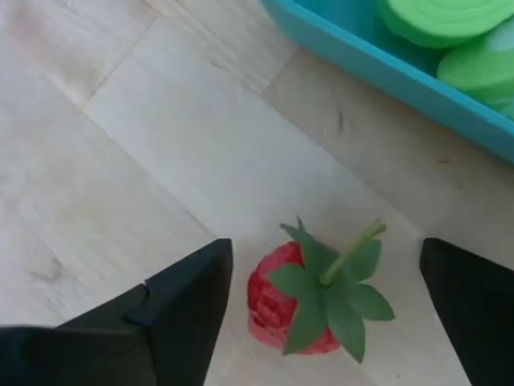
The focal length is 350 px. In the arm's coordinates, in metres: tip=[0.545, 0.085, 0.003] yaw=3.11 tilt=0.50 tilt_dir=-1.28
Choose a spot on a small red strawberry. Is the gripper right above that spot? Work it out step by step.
Small red strawberry: at (312, 303)
Going straight down, the gripper lands at: (331, 257)
Gap right in the image ≈ -0.002 m
Gap up in the image ≈ -0.010 m
Image right, in the arm's axes = (cos(yaw), sin(yaw)) = (cos(3.11), sin(3.11)) = (-1.000, 0.032)
Image up, in the arm's axes = (-sin(yaw), cos(yaw)) = (-0.032, -1.000)
Move = gap right × image right + gap up × image up = -0.002 × (-1.000, 0.032) + (-0.010) × (-0.032, -1.000) = (0.002, 0.010) m
Goal = tip + move = (0.545, 0.085) + (0.002, 0.010) = (0.547, 0.095) m
Length of the move = √(0.002² + 0.010²) = 0.010 m
Lined up (within 0.02 m)? 0.010 < 0.02, so yes
